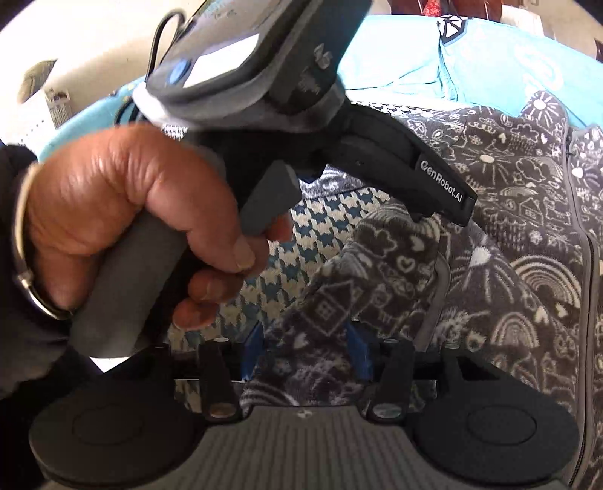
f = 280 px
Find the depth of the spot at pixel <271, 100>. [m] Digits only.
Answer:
0.066
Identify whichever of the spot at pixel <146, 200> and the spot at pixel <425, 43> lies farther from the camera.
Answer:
spot at pixel <425, 43>
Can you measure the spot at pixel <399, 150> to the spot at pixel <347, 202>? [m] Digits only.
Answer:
0.163
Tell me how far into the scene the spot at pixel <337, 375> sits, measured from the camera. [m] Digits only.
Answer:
0.147
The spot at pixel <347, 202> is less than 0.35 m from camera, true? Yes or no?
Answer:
yes
